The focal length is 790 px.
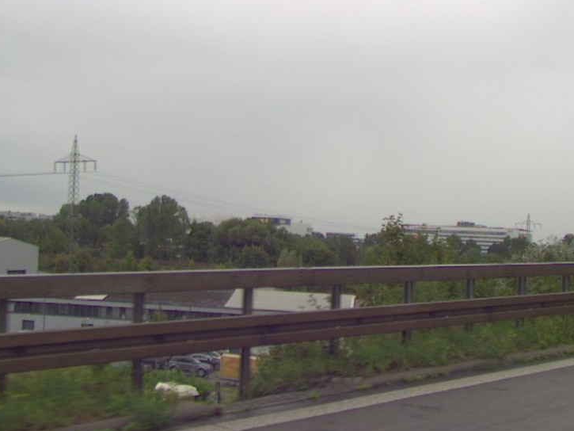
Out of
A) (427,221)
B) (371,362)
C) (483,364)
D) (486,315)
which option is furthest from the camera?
(427,221)

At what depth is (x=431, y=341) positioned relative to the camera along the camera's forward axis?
955 cm

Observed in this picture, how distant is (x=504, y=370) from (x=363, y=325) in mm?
1749

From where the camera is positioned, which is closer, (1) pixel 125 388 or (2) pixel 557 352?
(2) pixel 557 352

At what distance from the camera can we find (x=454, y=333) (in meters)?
10.2

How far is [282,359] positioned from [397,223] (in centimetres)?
1684

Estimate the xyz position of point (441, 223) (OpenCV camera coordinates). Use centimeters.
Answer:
(488, 28, 2528)

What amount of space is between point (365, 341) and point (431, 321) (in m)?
0.86

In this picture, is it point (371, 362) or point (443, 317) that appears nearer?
point (371, 362)

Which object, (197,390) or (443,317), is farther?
(197,390)

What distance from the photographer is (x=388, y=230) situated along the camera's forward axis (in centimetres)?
2504

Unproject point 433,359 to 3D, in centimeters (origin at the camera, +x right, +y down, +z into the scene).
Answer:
(170, 162, 923)

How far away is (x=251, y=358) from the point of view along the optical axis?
8.13 metres

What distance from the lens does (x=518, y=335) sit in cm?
1061

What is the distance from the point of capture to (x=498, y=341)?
987cm

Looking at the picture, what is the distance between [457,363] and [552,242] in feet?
226

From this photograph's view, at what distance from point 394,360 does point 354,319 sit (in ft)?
2.55

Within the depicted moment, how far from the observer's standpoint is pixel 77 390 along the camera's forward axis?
180 feet

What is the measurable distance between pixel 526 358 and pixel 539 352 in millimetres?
360

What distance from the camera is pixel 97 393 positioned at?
5683cm

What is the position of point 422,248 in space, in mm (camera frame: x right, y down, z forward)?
(4184, 994, 24601)

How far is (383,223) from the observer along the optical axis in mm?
25210

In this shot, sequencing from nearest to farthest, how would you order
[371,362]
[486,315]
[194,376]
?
1. [371,362]
2. [486,315]
3. [194,376]
